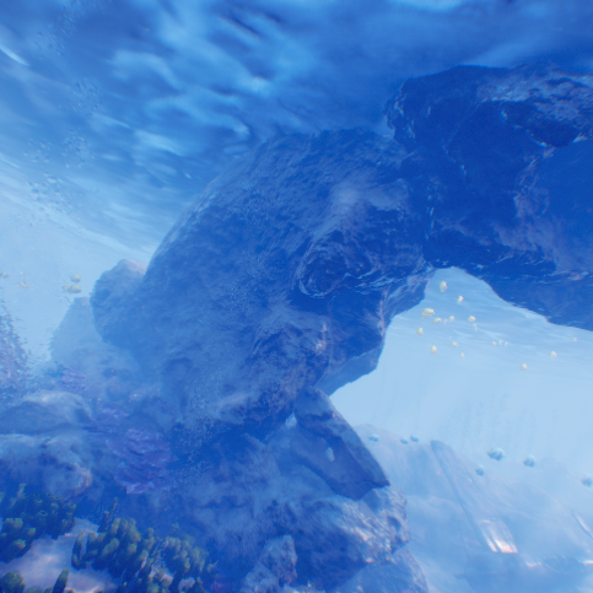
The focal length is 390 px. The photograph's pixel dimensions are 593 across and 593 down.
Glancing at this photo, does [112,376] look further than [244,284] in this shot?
Yes

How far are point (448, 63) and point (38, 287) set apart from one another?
45.5 metres

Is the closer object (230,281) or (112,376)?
(230,281)

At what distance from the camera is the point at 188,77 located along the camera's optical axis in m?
10.5

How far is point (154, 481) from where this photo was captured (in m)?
9.94

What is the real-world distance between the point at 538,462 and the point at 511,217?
3544 cm

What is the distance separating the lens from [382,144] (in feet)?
35.7

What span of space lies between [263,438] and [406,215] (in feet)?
25.2

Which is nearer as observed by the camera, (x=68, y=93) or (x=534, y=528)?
(x=68, y=93)

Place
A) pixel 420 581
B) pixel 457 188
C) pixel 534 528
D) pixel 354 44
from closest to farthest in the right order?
pixel 354 44 < pixel 457 188 < pixel 420 581 < pixel 534 528

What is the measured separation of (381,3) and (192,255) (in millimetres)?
9052

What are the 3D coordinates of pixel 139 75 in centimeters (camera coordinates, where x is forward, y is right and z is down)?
(1086, -441, -612)

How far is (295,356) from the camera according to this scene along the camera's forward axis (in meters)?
11.0

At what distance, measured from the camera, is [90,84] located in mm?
11845

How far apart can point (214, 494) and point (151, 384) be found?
4.51m

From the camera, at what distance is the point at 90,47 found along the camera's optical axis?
400 inches

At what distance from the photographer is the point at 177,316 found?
14016mm

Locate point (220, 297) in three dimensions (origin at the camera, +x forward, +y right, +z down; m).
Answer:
(13.20, -2.63, 0.06)

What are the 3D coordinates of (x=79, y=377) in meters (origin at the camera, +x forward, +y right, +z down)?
(13.11, -7.67, 2.86)

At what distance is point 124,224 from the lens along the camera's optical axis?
30.0 metres

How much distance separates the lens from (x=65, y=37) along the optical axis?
32.8 feet

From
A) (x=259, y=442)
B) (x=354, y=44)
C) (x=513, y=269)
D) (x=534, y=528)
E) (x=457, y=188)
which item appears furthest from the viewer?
(x=534, y=528)

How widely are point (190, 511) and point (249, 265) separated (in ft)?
24.5
